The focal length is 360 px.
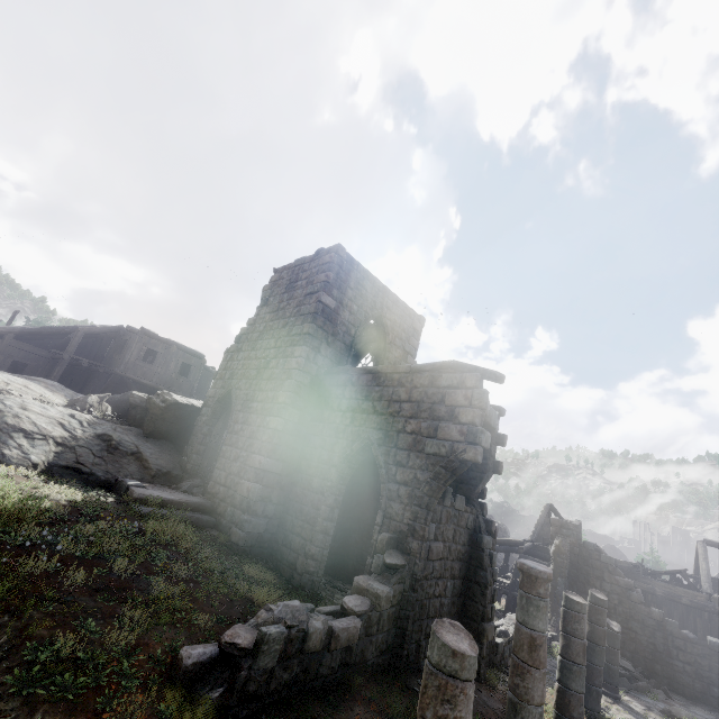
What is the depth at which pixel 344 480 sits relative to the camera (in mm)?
10156

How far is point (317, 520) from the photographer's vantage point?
32.9 ft

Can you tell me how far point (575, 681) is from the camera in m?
7.97

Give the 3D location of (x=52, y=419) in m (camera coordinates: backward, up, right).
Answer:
(-12.12, -2.03, -10.36)

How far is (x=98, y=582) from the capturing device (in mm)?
5824

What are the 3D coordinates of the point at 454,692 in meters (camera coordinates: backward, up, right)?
(-3.58, -3.32, 0.95)

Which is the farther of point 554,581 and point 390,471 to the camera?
point 554,581

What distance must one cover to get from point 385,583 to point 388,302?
415 inches

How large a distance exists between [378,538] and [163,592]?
4214 millimetres

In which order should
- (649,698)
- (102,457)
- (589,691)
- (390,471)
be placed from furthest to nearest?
(649,698)
(102,457)
(589,691)
(390,471)

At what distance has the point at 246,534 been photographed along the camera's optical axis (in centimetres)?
1022

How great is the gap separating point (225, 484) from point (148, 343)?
1512cm

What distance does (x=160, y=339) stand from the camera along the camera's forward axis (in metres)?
23.3

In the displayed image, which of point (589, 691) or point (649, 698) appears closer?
point (589, 691)

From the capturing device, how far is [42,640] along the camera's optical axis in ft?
14.6

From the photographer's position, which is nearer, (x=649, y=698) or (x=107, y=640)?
(x=107, y=640)

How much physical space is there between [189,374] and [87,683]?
882 inches

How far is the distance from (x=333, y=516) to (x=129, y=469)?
25.7 ft

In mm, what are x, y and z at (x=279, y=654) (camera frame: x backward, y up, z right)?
(-5125, -4204, -1145)

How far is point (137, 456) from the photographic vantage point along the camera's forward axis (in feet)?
43.6

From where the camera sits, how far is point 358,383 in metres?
11.2

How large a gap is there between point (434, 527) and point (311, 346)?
21.9 feet

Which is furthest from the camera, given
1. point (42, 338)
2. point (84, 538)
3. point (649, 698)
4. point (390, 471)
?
point (42, 338)
